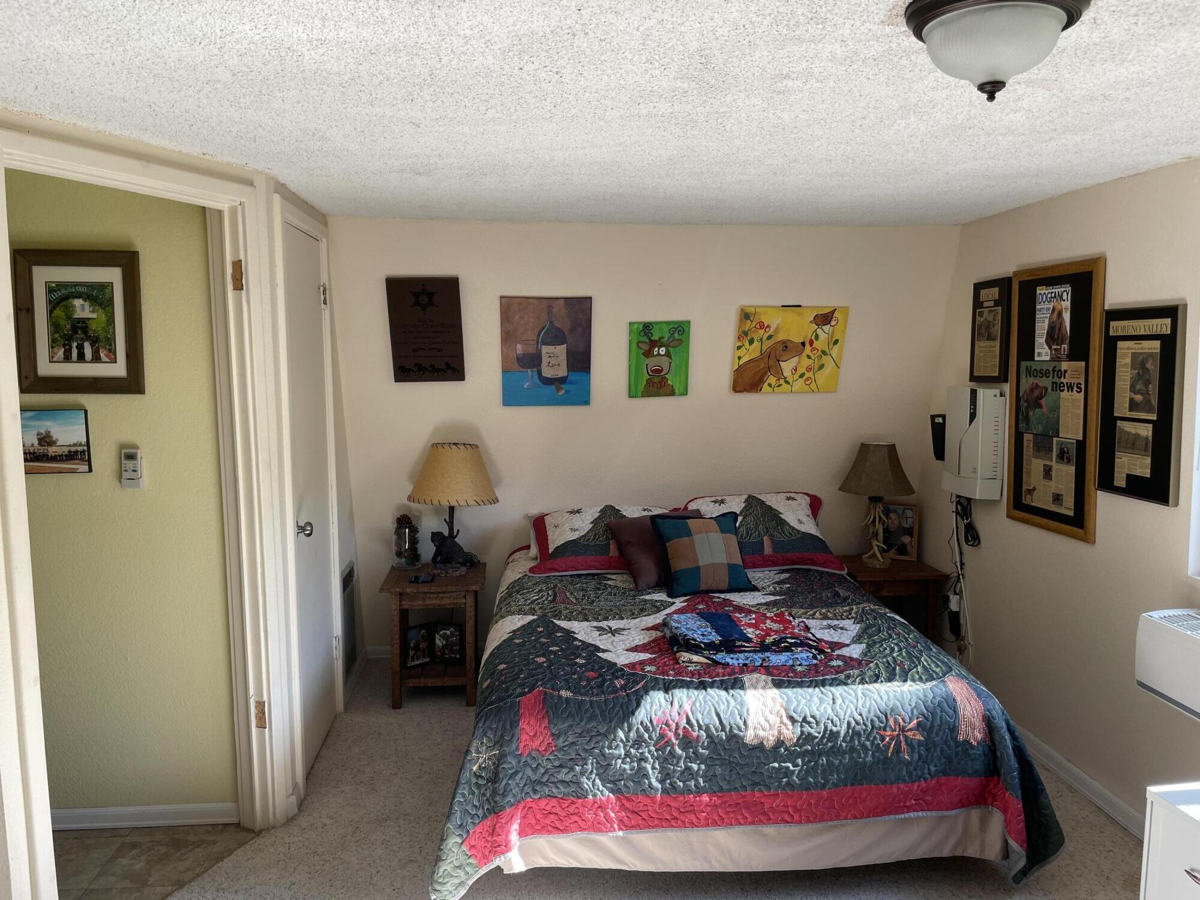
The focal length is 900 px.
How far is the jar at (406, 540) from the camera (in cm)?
424.8
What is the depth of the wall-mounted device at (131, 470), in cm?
281.6
